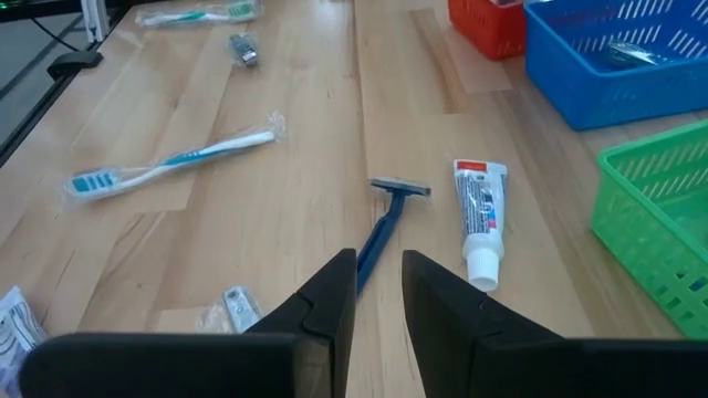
The straight-line distance between the gripper tips and the white toothpaste tube seen at (479,216) is 13 cm.
Relative to the camera, the blue razor seen at (386,221) sits at a depth of 24 cm.
Aligning the TCP with the blue razor seen at (386,221) requires a shift to the right.
